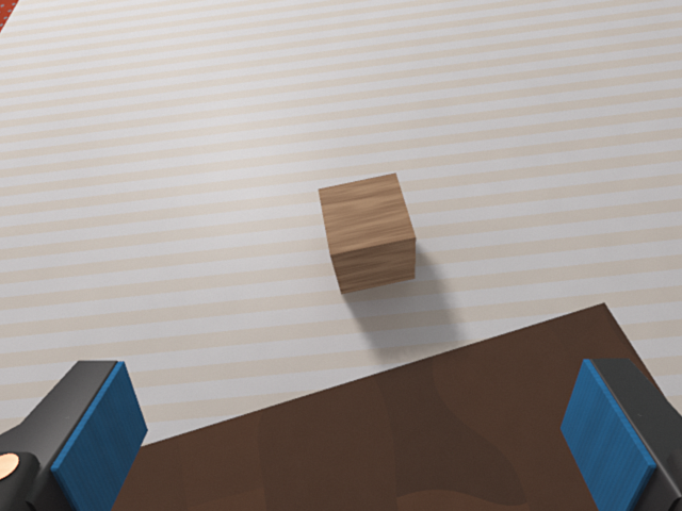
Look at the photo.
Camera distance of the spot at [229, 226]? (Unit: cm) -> 25.5cm
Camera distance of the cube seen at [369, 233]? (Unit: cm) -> 19.6cm
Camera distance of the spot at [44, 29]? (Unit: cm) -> 38.8cm
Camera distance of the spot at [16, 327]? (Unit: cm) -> 23.9cm
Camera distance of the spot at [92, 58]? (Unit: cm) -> 35.8cm
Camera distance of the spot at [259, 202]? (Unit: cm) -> 26.2cm
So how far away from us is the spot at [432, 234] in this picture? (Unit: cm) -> 23.6cm
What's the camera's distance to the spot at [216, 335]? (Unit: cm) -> 22.2cm
